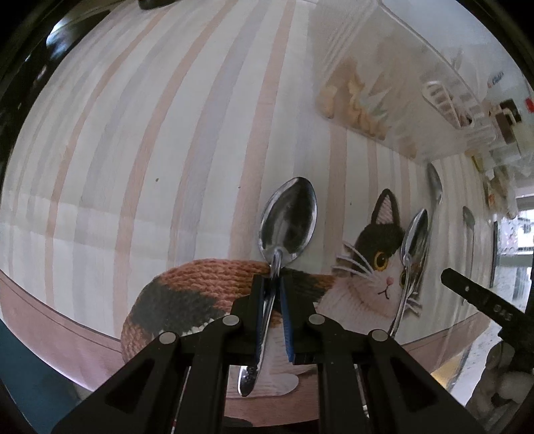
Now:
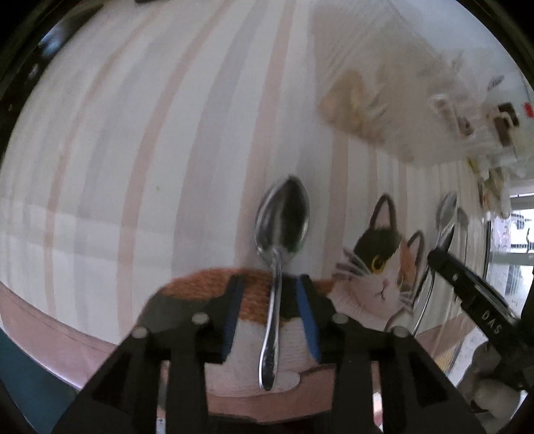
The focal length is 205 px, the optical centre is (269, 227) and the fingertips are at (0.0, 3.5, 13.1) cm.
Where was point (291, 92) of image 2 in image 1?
[288, 89]
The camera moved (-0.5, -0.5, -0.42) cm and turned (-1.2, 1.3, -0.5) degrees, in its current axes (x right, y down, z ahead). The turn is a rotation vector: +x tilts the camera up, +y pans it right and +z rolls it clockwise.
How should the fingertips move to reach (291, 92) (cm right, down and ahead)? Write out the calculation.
Match in image 1: (288, 89)
Lens distortion: too large to triangulate
Depth by eye ≈ 13.3 cm
Right of the camera ≈ 1.7 cm
Down from the camera ≈ -10.4 cm
From the fingertips = (right, down, depth) − fingertips = (1.7, -10.4, 13.3) − (0.0, 3.5, 13.1) = (1.7, -13.9, 0.2) cm
Would the fingertips close on that exact spot? no
